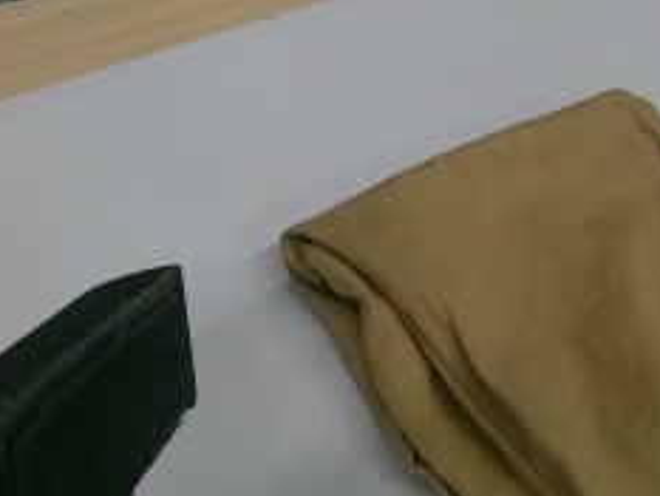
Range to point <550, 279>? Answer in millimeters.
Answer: ~212 mm.
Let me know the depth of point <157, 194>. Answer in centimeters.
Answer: ~25.3 cm.
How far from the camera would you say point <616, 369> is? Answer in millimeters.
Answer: ~182 mm.
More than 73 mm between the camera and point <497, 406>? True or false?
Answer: True.
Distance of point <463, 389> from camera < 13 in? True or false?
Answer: True.
